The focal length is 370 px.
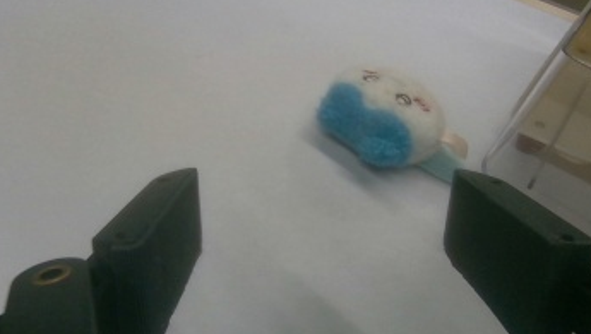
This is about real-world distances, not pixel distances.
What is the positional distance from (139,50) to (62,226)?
132mm

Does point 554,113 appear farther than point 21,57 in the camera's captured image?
No

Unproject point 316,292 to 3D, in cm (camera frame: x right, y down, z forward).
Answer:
(0.8, 4.9, 14.7)

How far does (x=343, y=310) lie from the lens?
0.470ft

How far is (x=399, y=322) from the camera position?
14.3 cm

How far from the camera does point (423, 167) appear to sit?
19.7 centimetres

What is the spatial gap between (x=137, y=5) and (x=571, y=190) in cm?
29.5

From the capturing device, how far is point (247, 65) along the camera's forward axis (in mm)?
239

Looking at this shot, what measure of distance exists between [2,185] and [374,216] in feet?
0.543

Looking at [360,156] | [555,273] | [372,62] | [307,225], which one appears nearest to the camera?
[555,273]

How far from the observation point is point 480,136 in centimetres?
22.3

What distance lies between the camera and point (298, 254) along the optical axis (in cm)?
15.7

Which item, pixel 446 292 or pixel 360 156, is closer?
pixel 446 292

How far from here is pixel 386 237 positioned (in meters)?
0.168

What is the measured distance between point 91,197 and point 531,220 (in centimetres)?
16.2

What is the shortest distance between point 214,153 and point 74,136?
0.230 ft

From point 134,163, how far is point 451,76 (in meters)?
0.214

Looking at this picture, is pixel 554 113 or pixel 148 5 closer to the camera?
pixel 554 113

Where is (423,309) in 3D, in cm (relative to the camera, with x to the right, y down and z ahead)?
(5.1, 5.6, 14.8)

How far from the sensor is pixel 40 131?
182 mm

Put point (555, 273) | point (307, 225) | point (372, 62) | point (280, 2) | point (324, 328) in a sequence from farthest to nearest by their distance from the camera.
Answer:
1. point (280, 2)
2. point (372, 62)
3. point (307, 225)
4. point (324, 328)
5. point (555, 273)

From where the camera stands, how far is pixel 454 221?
3.65 inches

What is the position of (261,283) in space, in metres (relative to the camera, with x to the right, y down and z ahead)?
(-0.013, 0.046, 0.146)
